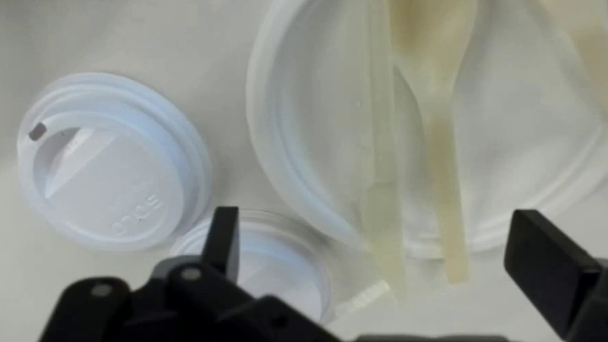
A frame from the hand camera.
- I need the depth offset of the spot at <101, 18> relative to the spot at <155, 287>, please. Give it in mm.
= 84
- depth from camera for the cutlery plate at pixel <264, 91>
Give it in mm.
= 198
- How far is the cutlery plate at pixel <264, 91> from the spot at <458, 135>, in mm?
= 84
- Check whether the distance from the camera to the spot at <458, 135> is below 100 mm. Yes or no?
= no
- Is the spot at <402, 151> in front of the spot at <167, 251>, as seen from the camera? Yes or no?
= yes
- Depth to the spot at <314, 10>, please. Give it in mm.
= 185
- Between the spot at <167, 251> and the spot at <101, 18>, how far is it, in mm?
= 121
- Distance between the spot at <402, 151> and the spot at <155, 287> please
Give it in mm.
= 131
